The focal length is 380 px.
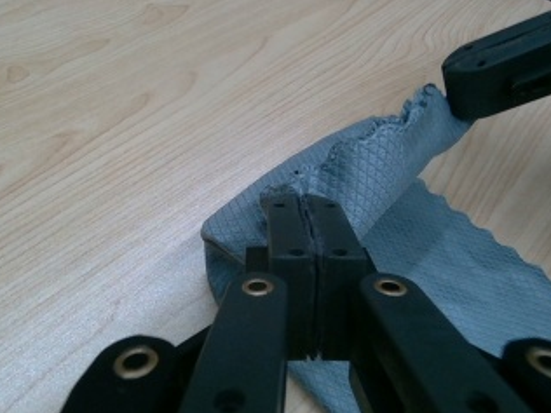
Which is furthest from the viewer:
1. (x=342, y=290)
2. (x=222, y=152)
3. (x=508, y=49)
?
(x=222, y=152)

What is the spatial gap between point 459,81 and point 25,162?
0.19 meters

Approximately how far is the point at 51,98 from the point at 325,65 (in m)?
0.17

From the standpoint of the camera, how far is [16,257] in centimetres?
14.9

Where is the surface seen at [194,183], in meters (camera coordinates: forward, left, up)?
(0.183, 0.039, 0.011)

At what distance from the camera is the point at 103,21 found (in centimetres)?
24.6

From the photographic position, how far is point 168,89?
0.714ft

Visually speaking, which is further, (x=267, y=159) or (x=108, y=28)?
(x=108, y=28)

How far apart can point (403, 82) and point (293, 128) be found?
3.72 inches

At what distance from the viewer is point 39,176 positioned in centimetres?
17.2

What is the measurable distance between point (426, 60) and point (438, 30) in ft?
0.16

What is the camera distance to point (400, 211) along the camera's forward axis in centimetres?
18.9

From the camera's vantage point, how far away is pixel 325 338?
0.248 feet

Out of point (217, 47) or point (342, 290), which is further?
point (217, 47)

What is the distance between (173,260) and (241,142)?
0.08m

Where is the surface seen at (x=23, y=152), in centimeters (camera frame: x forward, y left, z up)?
(17.8, 12.2, 2.6)

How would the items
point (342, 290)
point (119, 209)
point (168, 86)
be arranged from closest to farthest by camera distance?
point (342, 290) < point (119, 209) < point (168, 86)

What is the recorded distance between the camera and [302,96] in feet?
0.76

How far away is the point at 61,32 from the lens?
233 millimetres

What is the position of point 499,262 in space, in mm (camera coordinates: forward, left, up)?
(180, -105, -26)

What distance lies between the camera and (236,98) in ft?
0.73

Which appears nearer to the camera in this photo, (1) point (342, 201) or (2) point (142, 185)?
(1) point (342, 201)
